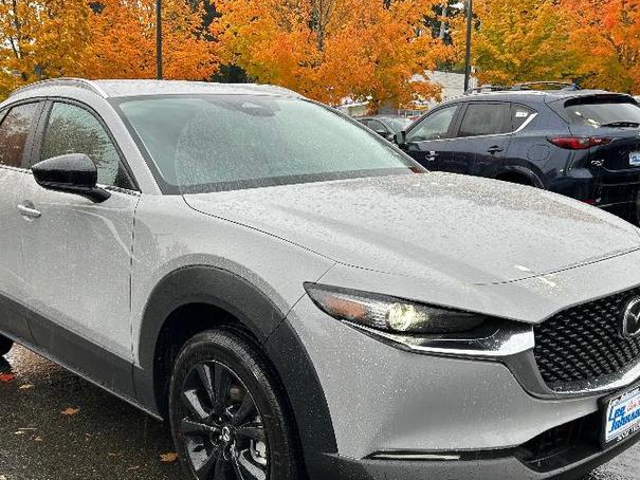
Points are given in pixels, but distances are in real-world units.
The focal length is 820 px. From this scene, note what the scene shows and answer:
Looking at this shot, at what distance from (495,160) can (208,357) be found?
693 centimetres

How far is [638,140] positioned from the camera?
9.06 metres

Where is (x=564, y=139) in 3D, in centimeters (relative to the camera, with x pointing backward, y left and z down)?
(-884, -261, -107)

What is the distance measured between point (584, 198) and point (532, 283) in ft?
21.2

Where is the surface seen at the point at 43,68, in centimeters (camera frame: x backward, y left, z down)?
(-2567, 850, -528)

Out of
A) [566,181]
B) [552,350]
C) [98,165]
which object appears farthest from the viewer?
[566,181]

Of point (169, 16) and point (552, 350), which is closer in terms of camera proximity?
point (552, 350)

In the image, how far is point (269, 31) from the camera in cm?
2570

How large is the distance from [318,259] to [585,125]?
689 cm

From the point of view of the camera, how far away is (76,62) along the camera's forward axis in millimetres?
25659

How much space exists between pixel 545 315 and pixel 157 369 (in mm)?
1665

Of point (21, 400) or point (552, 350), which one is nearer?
point (552, 350)

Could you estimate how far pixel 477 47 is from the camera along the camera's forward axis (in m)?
31.3

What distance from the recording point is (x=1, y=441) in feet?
13.8

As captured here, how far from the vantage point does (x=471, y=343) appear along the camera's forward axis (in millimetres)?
2567

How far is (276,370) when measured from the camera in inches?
113

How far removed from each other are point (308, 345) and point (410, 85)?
25870 mm

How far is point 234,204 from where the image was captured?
3.30 metres

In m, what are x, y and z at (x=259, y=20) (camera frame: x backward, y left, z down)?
(-26.14, 1.89, -6.84)

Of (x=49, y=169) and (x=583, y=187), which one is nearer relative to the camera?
(x=49, y=169)

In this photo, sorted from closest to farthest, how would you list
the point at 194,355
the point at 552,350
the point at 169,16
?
the point at 552,350
the point at 194,355
the point at 169,16

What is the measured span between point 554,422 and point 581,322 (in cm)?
35

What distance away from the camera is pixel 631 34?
82.8 ft
